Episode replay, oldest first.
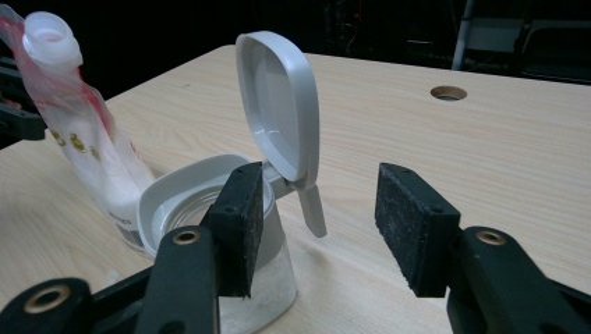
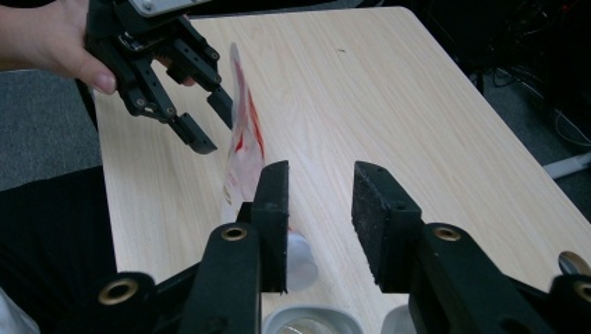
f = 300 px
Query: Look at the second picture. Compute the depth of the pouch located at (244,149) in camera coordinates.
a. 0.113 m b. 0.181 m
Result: b.
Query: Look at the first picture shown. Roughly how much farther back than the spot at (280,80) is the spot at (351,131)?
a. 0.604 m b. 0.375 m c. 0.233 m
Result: c.
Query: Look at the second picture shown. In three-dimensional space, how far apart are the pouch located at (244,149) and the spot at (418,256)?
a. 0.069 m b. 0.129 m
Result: b.
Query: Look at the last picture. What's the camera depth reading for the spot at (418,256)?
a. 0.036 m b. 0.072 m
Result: b.
